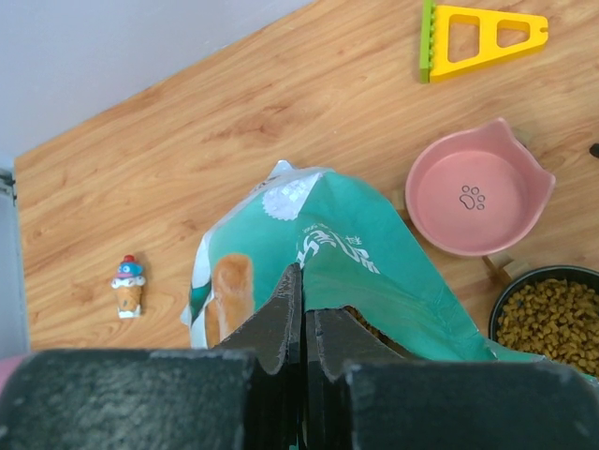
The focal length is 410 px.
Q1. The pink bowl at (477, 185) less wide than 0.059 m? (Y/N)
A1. N

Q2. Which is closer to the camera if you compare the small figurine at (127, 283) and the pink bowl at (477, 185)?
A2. pink bowl

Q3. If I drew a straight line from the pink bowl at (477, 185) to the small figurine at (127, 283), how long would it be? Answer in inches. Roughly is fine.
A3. 17

